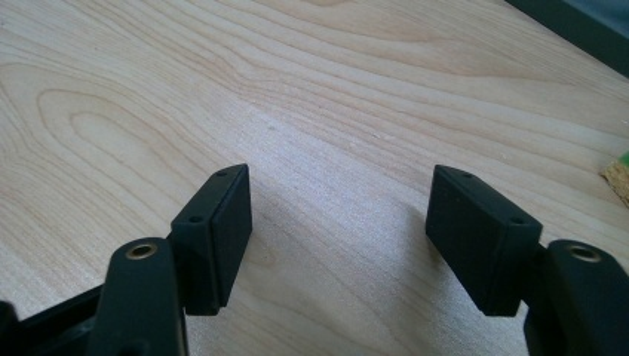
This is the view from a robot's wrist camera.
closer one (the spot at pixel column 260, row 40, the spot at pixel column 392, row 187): the spot at pixel column 392, row 187
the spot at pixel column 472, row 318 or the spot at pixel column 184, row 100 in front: the spot at pixel column 472, row 318
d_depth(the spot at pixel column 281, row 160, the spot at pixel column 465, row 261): 43 millimetres
